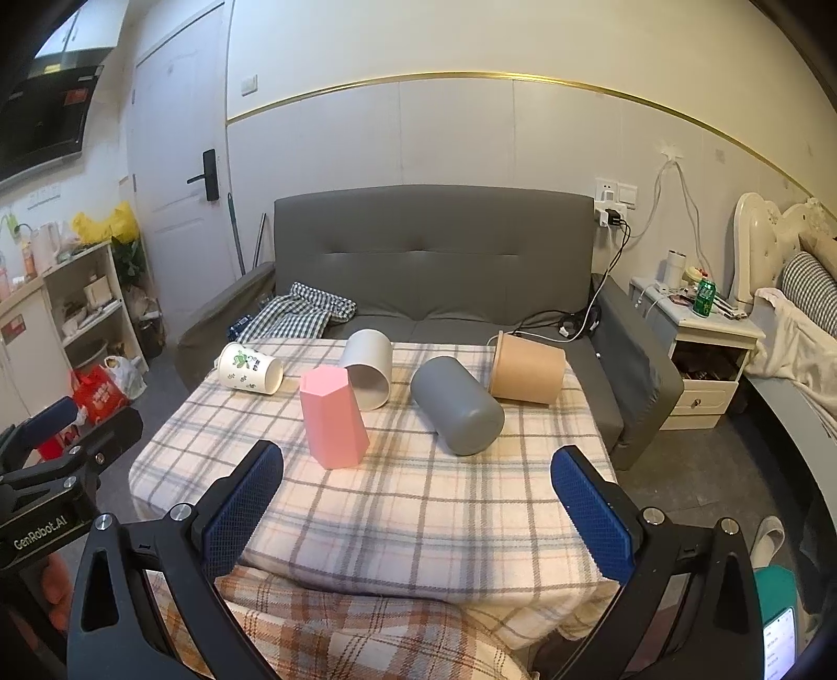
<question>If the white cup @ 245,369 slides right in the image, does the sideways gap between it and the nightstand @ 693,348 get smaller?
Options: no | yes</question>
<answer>yes</answer>
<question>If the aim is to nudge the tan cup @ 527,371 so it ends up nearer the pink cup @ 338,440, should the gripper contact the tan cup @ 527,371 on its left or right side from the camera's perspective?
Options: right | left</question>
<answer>right</answer>
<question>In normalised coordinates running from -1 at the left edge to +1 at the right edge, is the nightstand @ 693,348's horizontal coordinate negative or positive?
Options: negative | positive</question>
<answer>positive</answer>
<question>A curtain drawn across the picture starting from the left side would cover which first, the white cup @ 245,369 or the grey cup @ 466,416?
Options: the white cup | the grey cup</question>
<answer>the white cup</answer>
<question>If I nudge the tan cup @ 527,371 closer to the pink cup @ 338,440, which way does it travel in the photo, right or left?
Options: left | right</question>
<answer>left</answer>
